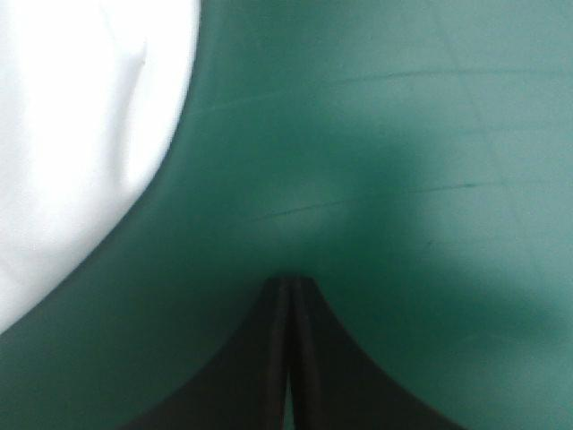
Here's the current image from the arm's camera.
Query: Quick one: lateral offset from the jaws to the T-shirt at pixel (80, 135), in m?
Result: About 0.056 meters to the left.
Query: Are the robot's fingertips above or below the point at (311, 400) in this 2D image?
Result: In the 2D image, the robot's fingertips are above the point at (311, 400).
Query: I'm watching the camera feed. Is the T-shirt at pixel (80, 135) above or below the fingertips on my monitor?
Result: In the shot, the T-shirt at pixel (80, 135) is above the fingertips.
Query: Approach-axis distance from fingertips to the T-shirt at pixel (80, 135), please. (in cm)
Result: 1.2 centimeters more.
